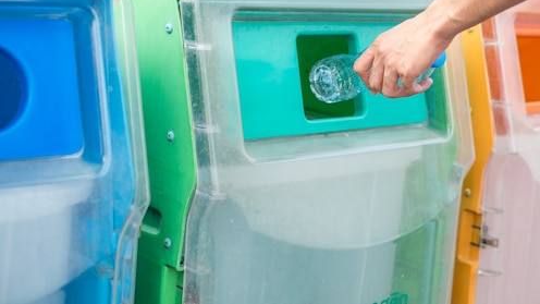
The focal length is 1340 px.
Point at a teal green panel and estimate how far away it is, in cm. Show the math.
Pixel: (289, 73)
Edges: (236, 60), (426, 110)
Size in pixels = √((426 - 236)² + (110 - 60)²) = 196 px
Actual size ≈ 30.2 cm
Depth = focal length · actual size / size in pixels = 1340 · 30.2 / 196 = 206.5 cm
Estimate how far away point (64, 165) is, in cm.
187.6
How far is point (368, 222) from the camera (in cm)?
213.6
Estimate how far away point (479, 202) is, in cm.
237.2
